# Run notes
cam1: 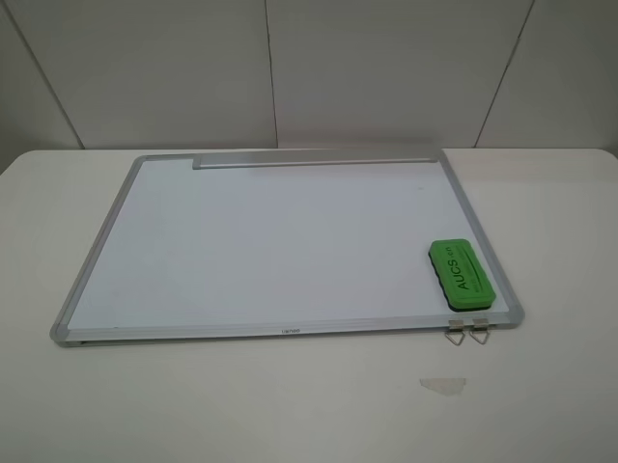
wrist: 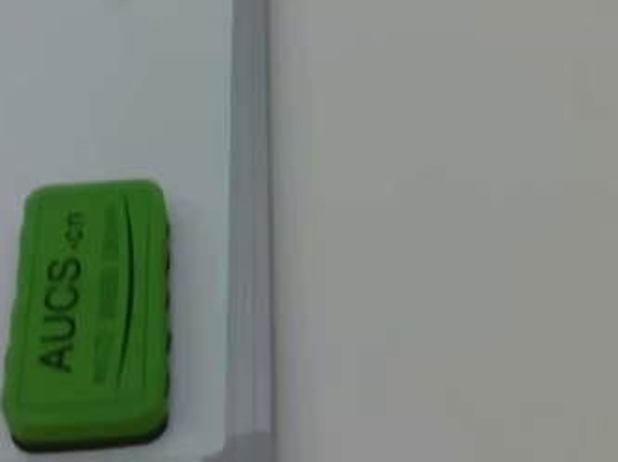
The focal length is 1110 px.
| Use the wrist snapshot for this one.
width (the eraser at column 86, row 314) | 58 millimetres |
